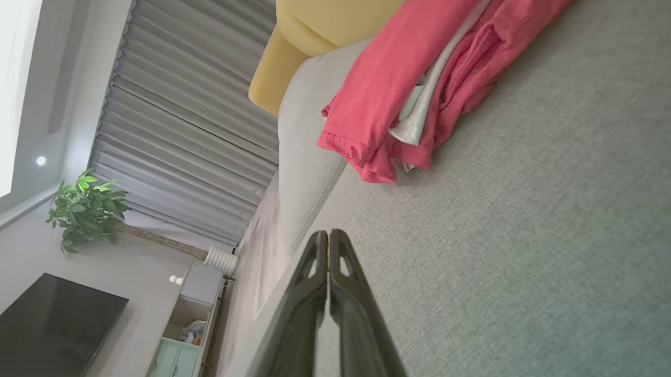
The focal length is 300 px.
Checking: how far is the spot at <436, 328> from my camera right now? Answer in a sentence. Answer: Along the camera's viewing axis, the spot at <436, 328> is 16.0 cm out.
Depth order question: does the spot at <174, 49> come after the spot at <475, 21> going away from the camera? Return a boolean. Answer: true
how far apart the spot at <380, 136> and the spot at <168, 39>
Answer in a sentence. Answer: Taking depth into account, the spot at <380, 136> and the spot at <168, 39> are 378.3 cm apart.
Estimate the real-world distance between the spot at <174, 49> and the spot at <475, 21>. Answer in a sentence. Answer: Between the spot at <174, 49> and the spot at <475, 21>, the distance is 376.7 cm.
Give me the depth of the spot at <380, 136>. Answer in a sentence. Answer: In camera coordinates, the spot at <380, 136> has a depth of 22.1 cm.
Please compare the spot at <168, 39> and the spot at <411, 179> and say which is nearer to the camera. Answer in a sentence. Answer: The spot at <168, 39> and the spot at <411, 179> differ in depth, and the closer of them is the spot at <411, 179>.
